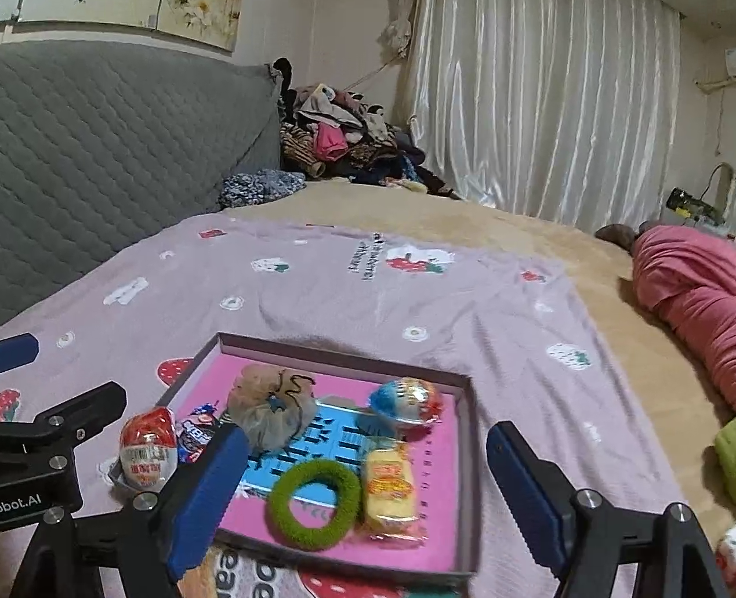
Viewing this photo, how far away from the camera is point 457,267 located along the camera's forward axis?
726 millimetres

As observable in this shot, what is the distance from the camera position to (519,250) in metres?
0.94

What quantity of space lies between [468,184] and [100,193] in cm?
213.9

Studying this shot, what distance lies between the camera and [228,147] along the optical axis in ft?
3.85

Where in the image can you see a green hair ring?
[314, 503]

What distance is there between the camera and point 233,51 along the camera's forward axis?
136.5 cm

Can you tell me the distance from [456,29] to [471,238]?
1.96 m

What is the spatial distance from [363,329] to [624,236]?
145.7 centimetres

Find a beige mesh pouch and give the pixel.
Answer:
(272, 409)

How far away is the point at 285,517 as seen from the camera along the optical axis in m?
0.22

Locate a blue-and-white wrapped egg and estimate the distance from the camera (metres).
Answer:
[406, 401], 0.317 metres

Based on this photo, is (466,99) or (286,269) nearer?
(286,269)

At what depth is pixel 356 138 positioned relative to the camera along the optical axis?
68.66 inches

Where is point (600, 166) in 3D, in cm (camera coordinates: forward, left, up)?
(217.1, -176.3, 105.5)

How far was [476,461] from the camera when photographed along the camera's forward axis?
282 millimetres

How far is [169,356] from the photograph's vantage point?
399 millimetres

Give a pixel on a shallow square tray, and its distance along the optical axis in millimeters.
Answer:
[466,482], 277 millimeters

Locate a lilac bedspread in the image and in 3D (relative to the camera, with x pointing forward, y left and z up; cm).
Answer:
[315,296], at (55.3, 8.1, 0.4)

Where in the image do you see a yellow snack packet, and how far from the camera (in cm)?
(392,483), 25.3 cm

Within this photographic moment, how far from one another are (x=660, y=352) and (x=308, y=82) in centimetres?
268.8

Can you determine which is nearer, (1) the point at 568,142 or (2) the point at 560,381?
(2) the point at 560,381

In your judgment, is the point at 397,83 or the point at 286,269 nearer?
the point at 286,269

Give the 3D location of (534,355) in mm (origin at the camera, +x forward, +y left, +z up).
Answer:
(460, -235, -76)
